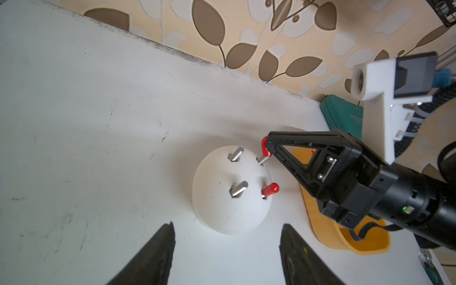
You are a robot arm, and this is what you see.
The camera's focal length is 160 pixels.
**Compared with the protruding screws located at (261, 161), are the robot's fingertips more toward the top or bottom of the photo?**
bottom

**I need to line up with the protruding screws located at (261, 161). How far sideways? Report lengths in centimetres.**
right: 5 centimetres

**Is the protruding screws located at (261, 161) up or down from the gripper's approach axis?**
down

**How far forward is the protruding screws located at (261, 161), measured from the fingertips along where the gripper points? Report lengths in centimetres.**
around 12 centimetres

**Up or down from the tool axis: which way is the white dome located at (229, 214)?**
down

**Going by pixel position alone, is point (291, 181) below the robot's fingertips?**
no

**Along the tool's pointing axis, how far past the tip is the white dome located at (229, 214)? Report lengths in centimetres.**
around 7 centimetres

